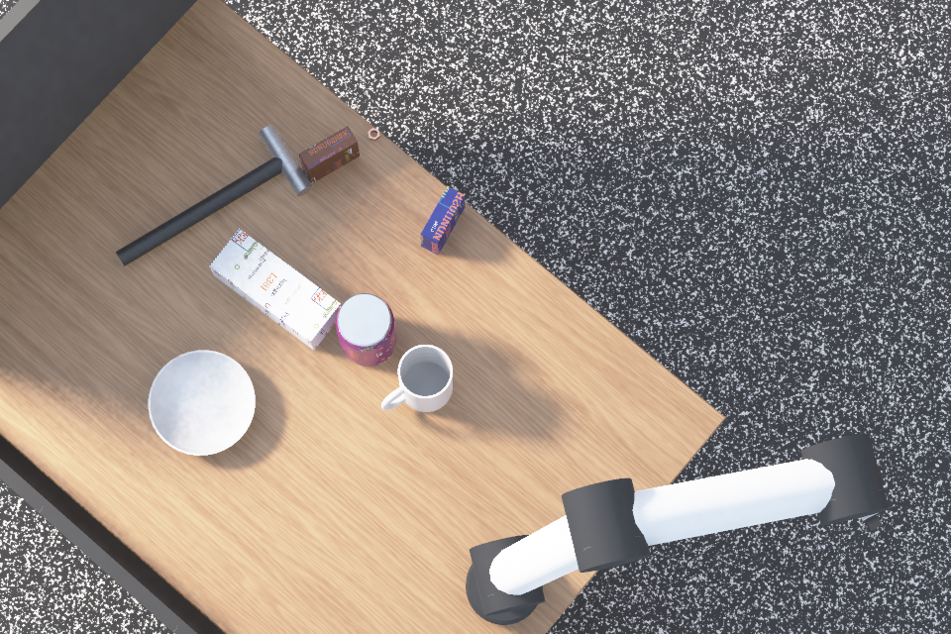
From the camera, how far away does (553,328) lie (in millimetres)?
2824

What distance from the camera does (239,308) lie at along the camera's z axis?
282.6 cm

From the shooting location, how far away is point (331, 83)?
12.383ft

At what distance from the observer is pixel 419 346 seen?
270.1 centimetres

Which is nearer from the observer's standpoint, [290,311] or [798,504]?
[798,504]

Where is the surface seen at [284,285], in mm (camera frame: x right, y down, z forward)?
(-270, -44, 2770)

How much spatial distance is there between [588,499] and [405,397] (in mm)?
638

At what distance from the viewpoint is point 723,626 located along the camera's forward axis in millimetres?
3559

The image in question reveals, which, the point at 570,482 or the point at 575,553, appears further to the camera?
the point at 570,482

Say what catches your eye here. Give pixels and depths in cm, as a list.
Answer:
- box [443, 220]: 278.5 cm

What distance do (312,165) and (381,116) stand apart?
38.52 inches

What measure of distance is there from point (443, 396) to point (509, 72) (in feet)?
3.976

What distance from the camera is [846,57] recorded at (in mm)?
3795

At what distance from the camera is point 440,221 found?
2.785 metres

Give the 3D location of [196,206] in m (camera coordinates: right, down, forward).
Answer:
(-0.404, -0.160, 2.834)

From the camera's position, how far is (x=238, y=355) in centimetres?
281.2

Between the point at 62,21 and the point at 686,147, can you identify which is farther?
the point at 686,147

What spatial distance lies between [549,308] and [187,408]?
1.764 ft
